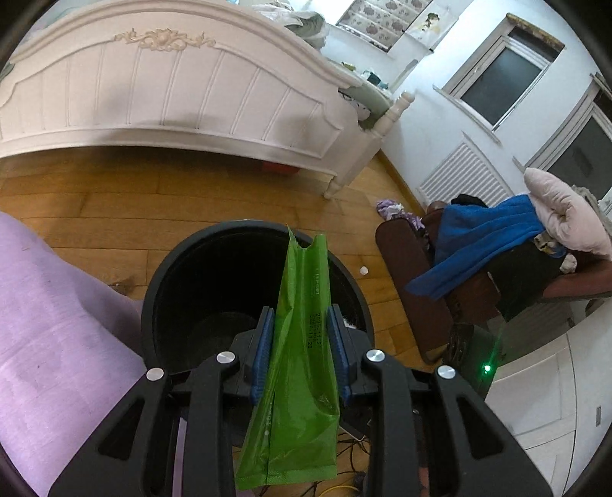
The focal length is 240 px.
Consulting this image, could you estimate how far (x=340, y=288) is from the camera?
333mm

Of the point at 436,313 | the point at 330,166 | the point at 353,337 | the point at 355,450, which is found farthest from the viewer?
the point at 330,166

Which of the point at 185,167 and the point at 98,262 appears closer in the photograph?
the point at 98,262

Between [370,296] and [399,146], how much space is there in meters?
1.55

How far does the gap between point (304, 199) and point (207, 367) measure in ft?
3.73

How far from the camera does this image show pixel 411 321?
3.298 ft

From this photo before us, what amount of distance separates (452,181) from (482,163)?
0.28m

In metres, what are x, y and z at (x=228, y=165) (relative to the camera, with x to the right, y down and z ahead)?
(-0.343, -0.422, 1.028)

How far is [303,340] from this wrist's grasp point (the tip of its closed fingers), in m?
0.03

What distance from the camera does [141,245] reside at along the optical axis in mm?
642

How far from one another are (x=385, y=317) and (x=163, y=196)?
3.439ft

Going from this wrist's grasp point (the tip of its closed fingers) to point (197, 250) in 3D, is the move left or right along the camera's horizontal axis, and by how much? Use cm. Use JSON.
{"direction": "left", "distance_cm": 12.2}

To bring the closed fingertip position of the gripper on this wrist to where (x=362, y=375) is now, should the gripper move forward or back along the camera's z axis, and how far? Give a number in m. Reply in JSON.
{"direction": "back", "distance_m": 0.066}

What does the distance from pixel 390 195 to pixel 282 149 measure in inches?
44.61

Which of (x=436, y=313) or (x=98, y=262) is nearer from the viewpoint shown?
(x=98, y=262)

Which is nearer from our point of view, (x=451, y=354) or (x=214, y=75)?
(x=451, y=354)

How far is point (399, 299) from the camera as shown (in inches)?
42.61

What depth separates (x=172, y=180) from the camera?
831 mm

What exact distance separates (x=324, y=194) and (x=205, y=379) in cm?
124.9

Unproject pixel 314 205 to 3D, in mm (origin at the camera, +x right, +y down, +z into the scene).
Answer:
(69, -248, 1169)

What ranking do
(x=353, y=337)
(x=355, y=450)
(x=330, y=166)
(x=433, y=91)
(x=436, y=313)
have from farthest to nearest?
(x=433, y=91), (x=330, y=166), (x=436, y=313), (x=355, y=450), (x=353, y=337)

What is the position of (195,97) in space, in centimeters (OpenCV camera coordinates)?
(-34.4, -51.5, 58.8)

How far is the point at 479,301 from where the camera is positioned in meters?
0.68

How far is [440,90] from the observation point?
1375mm

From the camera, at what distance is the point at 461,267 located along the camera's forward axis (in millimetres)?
696

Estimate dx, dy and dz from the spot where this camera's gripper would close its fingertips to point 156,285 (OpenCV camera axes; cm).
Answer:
(-14.9, -0.3, 8.0)

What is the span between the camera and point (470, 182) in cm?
125.7
